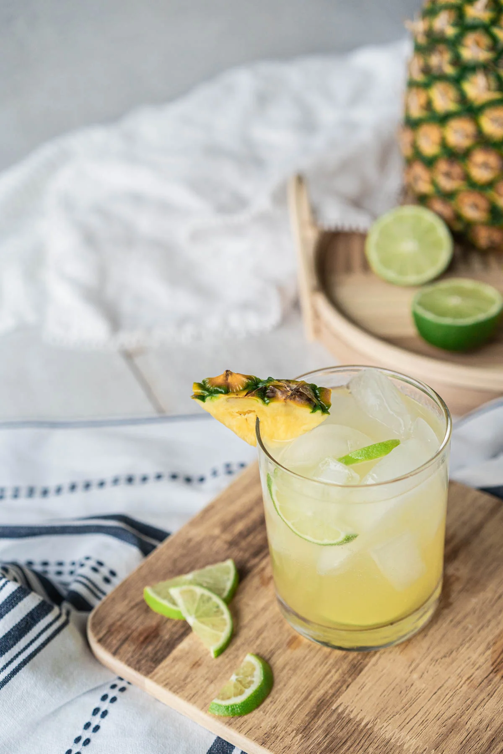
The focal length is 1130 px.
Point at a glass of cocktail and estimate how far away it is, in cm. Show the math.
Position in the image: (360, 511)
Endpoints: (345, 647), (376, 371)
Size in the image = sqrt((376 - 345)^2 + (647 - 371)^2) = 278 px
True size: about 12.1 cm
Depth = focal length * true size / size in the image = 1130 * 12.1 / 278 = 49.2 cm
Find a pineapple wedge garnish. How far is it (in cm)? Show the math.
Position in the image: (263, 404)
Endpoints: (192, 396), (328, 413)
Size in the image = sqrt((328 - 192)^2 + (413 - 396)^2) = 137 px
True size: about 5.6 cm
Depth = focal length * true size / size in the image = 1130 * 5.6 / 137 = 46.2 cm
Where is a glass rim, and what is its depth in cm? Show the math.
Position in the image: (395, 478)
Endpoints: (264, 452), (449, 412)
Size in the image = sqrt((449 - 264)^2 + (452 - 412)^2) = 189 px
True size: about 8.4 cm
Depth = focal length * true size / size in the image = 1130 * 8.4 / 189 = 50.2 cm
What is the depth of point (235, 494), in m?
0.608
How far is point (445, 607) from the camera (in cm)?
53.4
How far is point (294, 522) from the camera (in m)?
0.485
